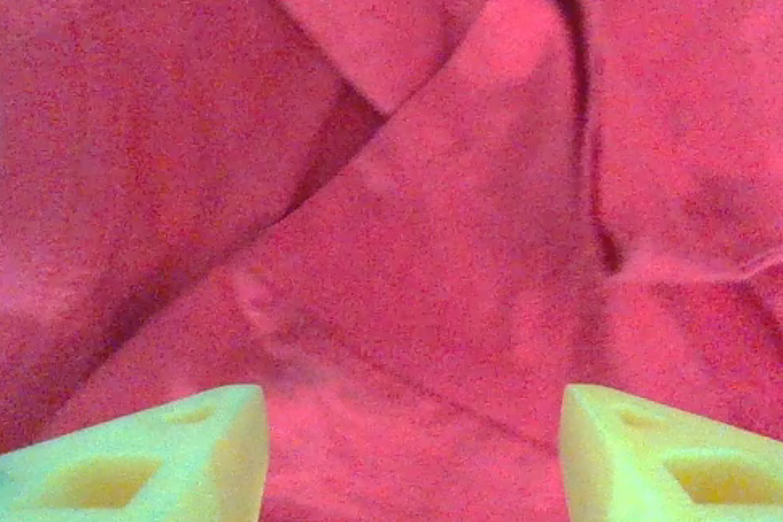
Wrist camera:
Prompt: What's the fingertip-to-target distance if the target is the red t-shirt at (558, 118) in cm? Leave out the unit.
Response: 10.7

